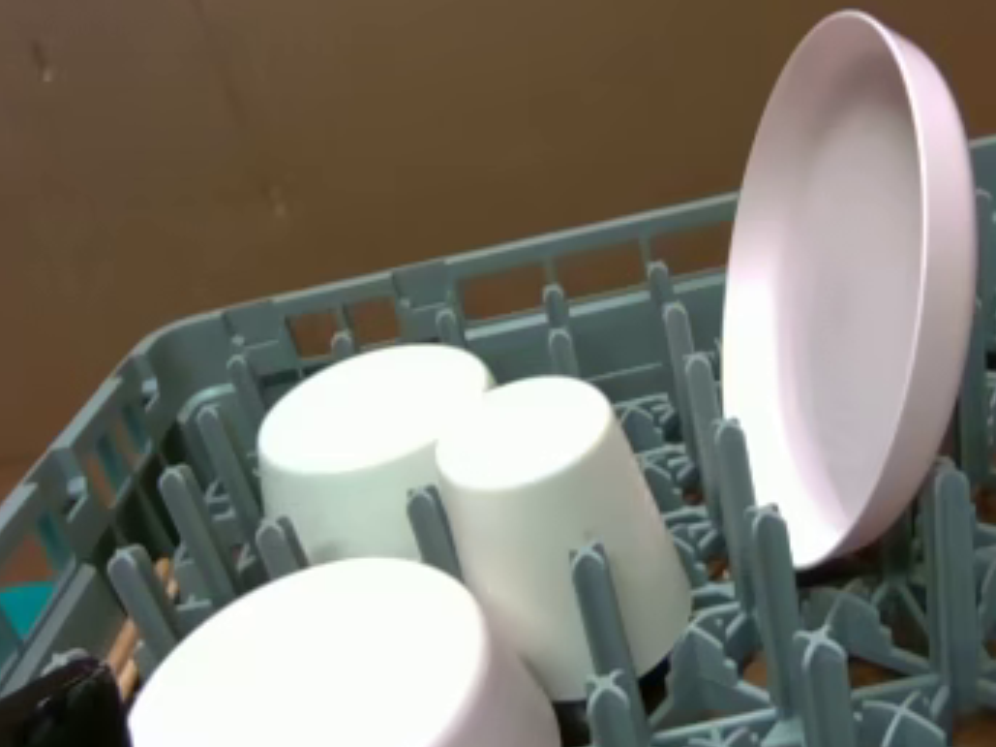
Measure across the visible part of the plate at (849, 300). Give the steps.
Actual size ~ 16.4 cm
Edge pixels: (817, 561), (883, 27)
Apparent size = sqrt((883 - 817)**2 + (561 - 27)**2) = 538 px
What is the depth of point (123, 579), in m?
0.32
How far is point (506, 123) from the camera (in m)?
0.57
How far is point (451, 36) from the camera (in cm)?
54.6
